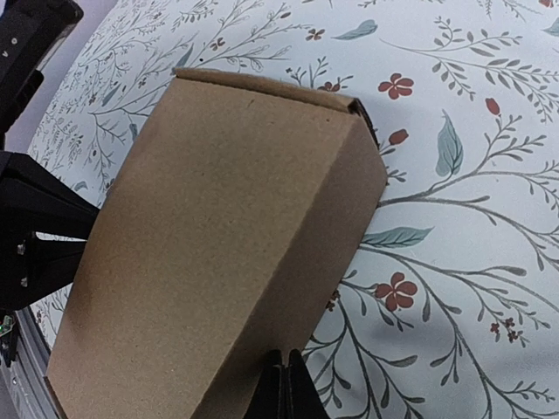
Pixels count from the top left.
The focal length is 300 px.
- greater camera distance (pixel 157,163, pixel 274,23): pixel 274,23
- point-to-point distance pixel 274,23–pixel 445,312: 20.3 cm
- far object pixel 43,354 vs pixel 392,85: pixel 43,354
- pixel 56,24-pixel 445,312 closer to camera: pixel 56,24
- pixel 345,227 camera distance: 9.6 cm
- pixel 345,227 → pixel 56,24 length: 11.8 cm
